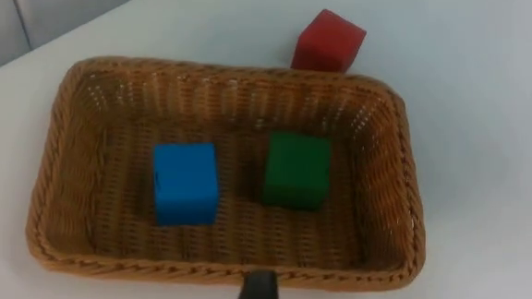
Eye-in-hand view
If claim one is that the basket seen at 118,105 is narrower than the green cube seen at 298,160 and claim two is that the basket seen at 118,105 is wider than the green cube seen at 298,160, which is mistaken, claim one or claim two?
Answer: Claim one.
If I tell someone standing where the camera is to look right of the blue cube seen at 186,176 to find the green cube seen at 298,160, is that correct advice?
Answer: Yes.
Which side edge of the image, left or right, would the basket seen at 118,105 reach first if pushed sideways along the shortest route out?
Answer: Left.
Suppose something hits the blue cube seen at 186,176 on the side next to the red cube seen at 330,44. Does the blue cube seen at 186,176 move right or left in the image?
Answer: Left.
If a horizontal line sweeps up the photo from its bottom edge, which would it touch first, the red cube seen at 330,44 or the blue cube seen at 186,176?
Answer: The blue cube.
